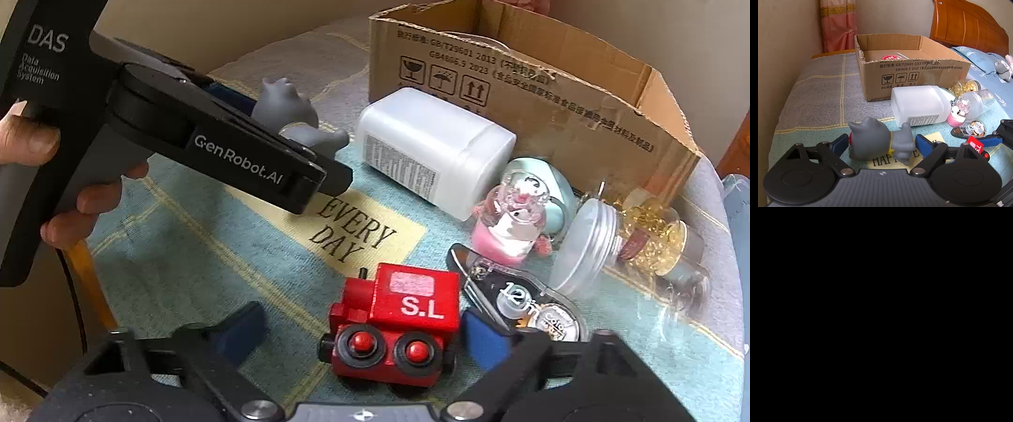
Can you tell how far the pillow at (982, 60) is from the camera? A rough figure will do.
73 cm

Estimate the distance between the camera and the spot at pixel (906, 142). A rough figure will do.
12 cm

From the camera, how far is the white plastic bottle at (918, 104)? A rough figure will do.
16 cm

